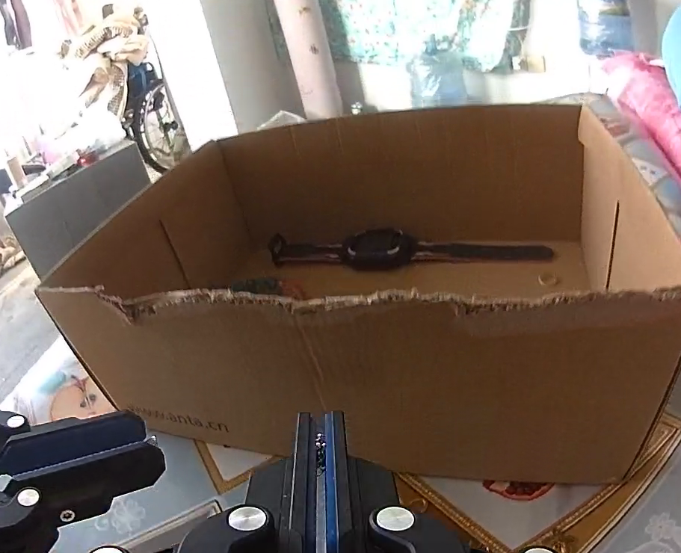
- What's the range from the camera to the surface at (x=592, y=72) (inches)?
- ~62.6 in
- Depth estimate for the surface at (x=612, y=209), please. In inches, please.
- ~8.7 in
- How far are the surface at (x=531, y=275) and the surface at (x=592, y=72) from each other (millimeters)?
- ~1805 mm
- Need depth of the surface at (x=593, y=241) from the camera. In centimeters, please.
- ~27.8 cm
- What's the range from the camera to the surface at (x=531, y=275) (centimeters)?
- ~30.9 cm
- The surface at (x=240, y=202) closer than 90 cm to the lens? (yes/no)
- yes
